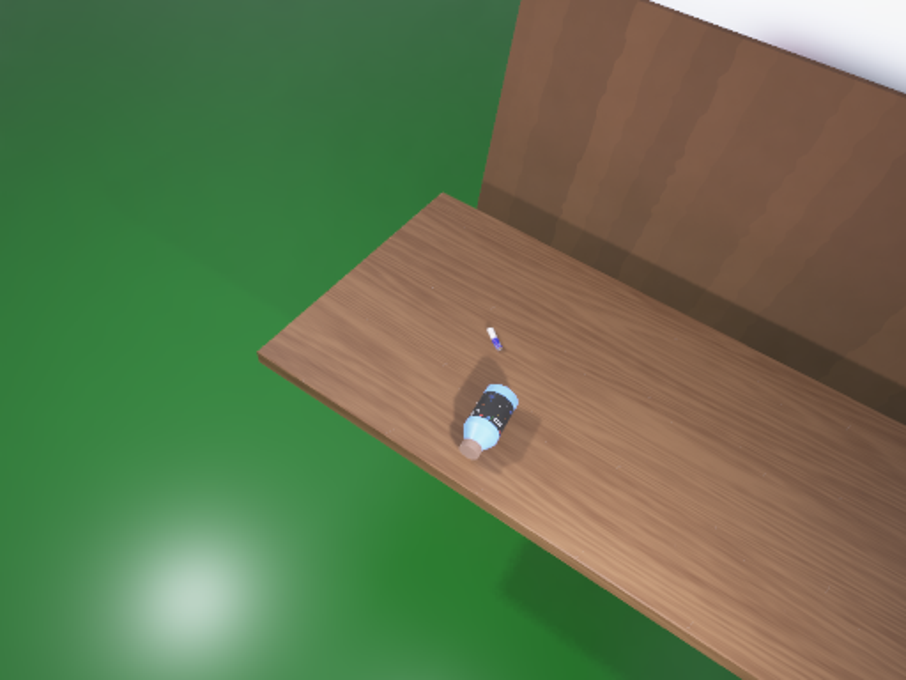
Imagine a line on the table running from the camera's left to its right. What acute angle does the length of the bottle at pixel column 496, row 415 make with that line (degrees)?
61
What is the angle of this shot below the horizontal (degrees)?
51
